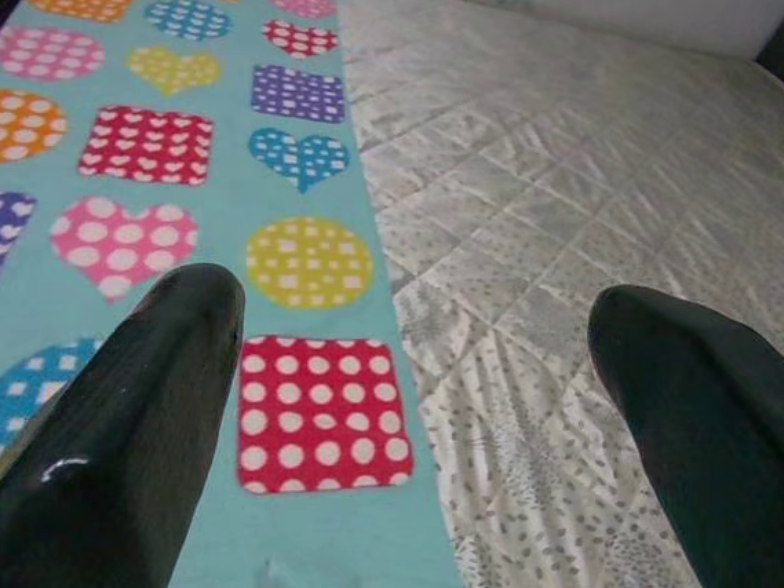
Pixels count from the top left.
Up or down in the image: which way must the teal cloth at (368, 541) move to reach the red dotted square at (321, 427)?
up
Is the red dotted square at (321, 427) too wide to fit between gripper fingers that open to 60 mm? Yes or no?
yes
